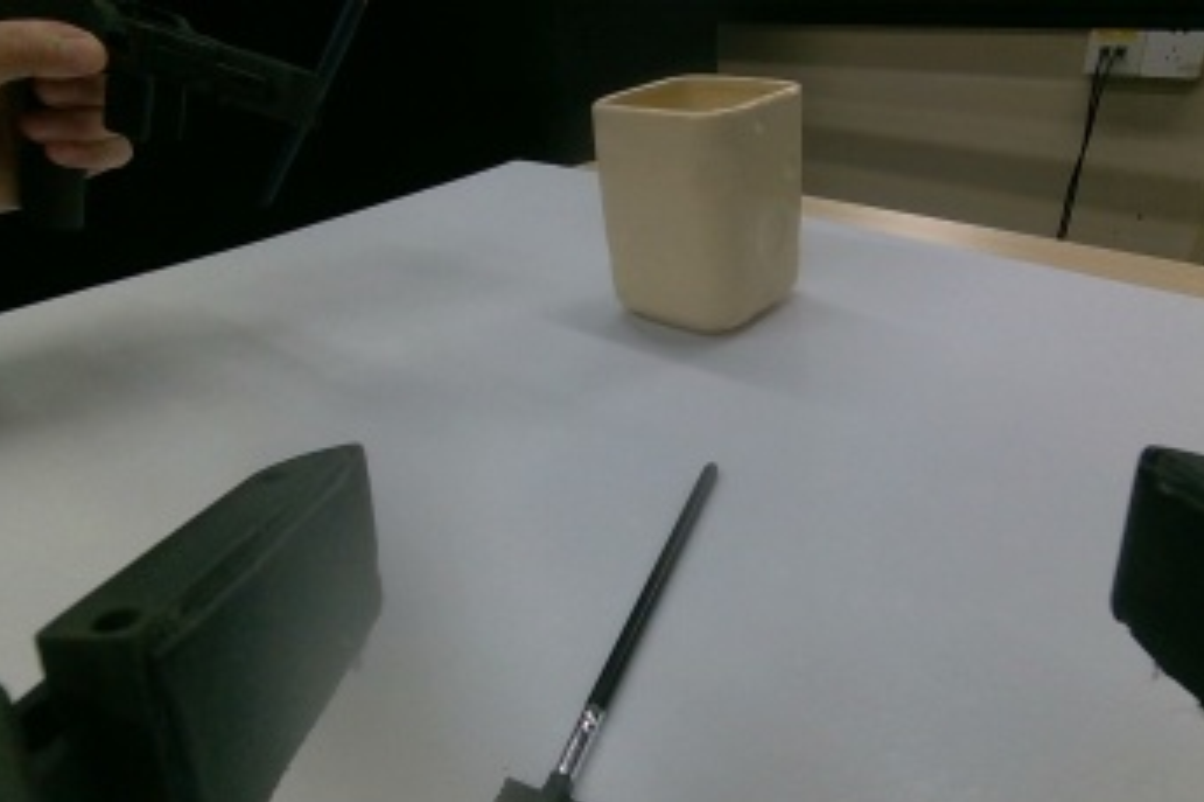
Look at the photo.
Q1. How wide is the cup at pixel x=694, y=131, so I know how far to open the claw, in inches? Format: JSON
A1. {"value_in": 3.8}

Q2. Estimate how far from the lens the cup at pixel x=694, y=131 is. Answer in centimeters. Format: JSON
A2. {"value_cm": 32.8}

